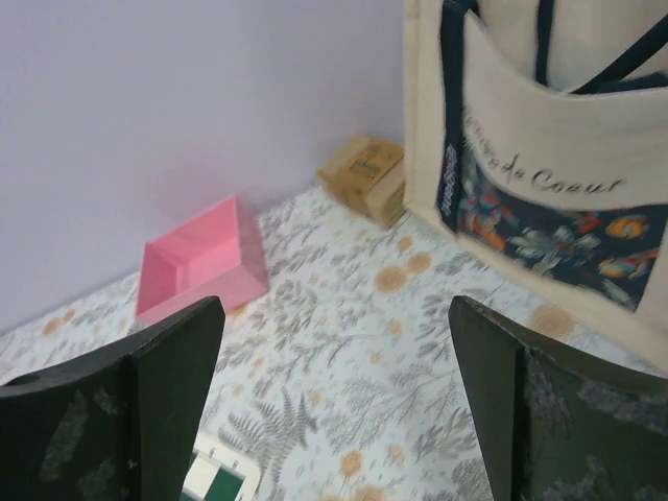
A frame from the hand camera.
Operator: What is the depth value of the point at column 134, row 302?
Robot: 0.686 m.
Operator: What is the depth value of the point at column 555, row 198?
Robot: 0.277 m.
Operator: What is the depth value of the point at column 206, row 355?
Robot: 0.132 m.
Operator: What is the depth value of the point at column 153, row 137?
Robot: 0.564 m.
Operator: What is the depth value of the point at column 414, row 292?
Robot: 0.474 m.
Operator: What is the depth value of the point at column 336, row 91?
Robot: 0.569 m.
